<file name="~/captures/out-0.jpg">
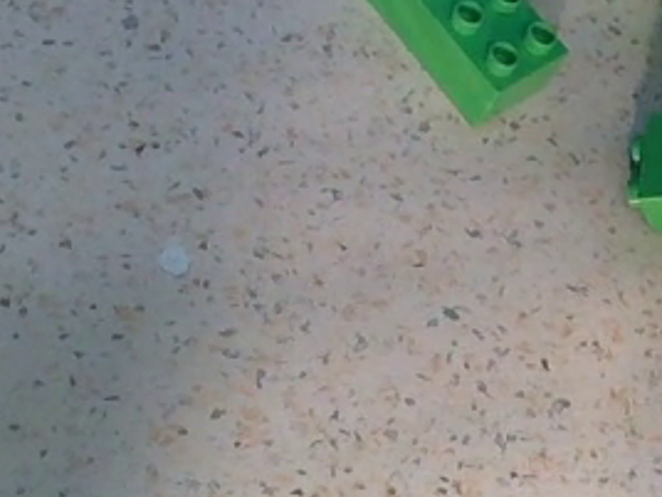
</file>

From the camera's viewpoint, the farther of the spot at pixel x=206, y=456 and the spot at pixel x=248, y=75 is the spot at pixel x=248, y=75.
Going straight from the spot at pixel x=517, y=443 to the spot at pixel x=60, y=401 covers 4.4 inches.
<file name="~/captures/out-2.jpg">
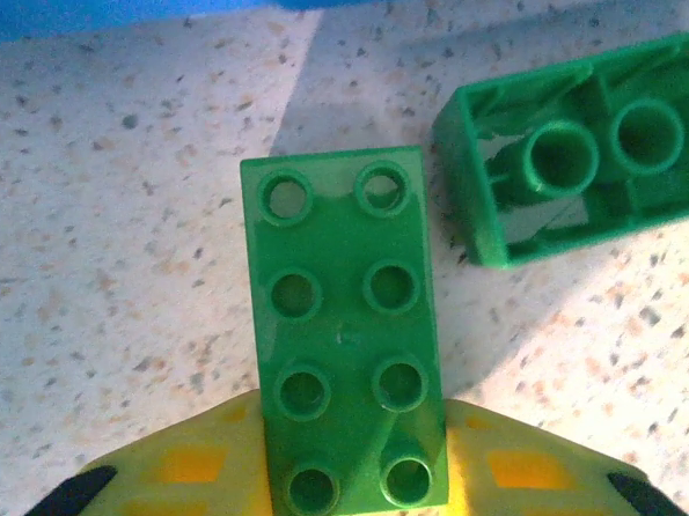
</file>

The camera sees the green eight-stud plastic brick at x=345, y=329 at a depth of 3.0 inches.
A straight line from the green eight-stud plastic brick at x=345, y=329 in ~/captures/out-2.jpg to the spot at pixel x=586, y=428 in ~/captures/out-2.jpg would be 2.5 inches long.
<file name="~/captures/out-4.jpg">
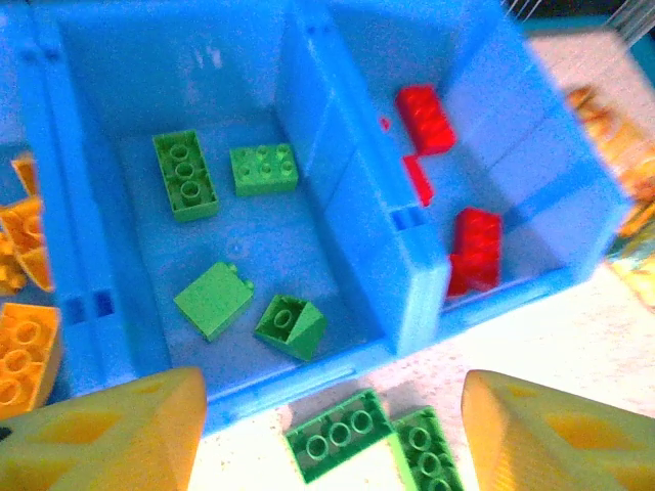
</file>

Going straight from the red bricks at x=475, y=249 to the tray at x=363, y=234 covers 4.9 inches.
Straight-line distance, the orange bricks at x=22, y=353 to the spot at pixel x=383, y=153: 9.2 inches.
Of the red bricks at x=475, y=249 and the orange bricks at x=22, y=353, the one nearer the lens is the orange bricks.
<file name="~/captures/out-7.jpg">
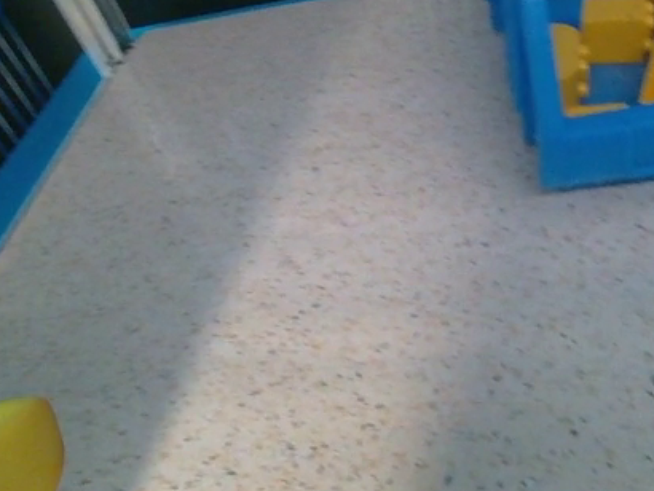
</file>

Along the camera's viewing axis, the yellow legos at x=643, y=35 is 14.5 inches out.
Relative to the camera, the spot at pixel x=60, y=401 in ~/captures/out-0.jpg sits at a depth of 9.0 inches.
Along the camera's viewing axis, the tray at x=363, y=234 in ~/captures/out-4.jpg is 9.5 inches out.
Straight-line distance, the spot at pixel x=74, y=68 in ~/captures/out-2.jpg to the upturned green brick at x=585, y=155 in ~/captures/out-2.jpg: 4.1 inches.
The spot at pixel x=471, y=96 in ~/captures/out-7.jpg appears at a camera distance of 16.2 inches.
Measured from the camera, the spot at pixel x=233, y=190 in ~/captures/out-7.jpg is 16.3 inches away.
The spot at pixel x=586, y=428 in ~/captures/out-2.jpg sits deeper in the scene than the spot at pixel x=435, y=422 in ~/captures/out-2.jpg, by 0.8 inches.
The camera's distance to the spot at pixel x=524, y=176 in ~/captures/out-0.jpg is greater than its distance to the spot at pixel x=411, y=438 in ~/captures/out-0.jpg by 1.6 inches.
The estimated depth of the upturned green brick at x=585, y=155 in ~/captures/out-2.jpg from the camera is 3.1 inches.
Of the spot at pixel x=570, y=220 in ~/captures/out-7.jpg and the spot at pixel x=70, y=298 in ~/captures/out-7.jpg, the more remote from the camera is the spot at pixel x=70, y=298 in ~/captures/out-7.jpg.
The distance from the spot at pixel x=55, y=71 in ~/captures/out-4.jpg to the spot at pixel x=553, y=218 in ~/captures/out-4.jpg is 13.0 inches.
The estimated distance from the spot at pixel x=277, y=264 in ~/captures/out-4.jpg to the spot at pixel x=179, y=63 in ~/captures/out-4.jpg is 6.0 inches.
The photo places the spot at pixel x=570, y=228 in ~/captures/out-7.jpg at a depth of 12.4 inches.
